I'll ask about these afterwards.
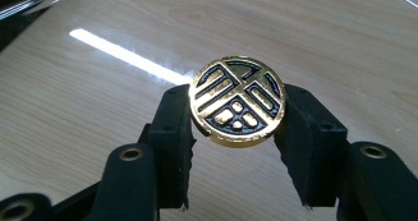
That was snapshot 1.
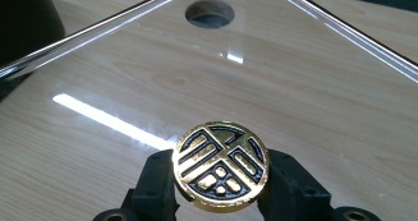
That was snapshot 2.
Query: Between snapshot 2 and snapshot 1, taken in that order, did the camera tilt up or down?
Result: Down
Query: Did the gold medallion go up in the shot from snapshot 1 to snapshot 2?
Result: No
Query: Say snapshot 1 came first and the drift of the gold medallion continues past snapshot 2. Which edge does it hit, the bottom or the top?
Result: The bottom
